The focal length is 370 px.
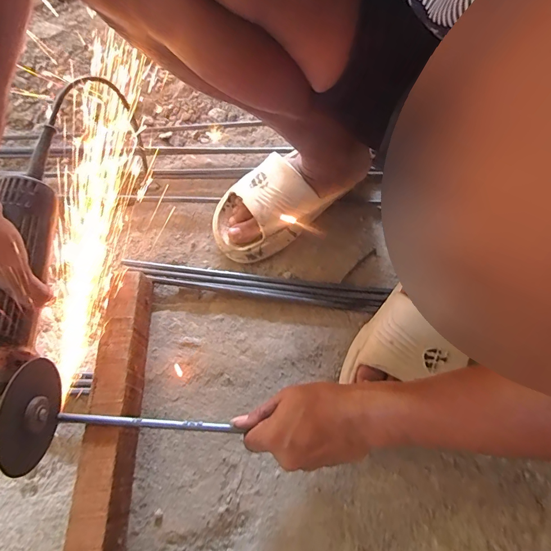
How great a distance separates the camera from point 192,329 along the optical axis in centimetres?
47.8

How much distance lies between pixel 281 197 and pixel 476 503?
1.338ft

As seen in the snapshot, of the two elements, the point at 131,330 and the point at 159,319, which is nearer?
the point at 131,330

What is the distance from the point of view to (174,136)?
2.213 ft

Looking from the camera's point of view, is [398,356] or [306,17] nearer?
[306,17]

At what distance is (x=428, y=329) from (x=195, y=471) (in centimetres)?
29.5

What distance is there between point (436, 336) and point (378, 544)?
218mm

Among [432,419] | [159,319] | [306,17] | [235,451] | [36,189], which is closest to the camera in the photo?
[306,17]

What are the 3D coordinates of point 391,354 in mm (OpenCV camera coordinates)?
(124, 85, 402)

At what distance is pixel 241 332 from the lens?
475mm

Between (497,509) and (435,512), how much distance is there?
65 mm

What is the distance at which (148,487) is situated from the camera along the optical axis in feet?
1.308

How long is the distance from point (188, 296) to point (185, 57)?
30.7 centimetres

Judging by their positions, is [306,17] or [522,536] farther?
[522,536]

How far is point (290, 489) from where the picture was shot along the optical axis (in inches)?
15.67

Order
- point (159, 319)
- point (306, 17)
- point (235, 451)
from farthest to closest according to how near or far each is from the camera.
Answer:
point (159, 319) → point (235, 451) → point (306, 17)

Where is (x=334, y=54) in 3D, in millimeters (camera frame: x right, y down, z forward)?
(43, -159, 269)

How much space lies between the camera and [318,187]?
1.646ft

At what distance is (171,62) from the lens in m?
0.287

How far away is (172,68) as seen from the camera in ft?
0.970

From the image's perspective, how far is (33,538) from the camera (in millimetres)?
377

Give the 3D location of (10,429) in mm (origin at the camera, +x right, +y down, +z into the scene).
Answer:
(-215, 125, 303)

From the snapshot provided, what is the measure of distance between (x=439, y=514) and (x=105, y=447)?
343mm
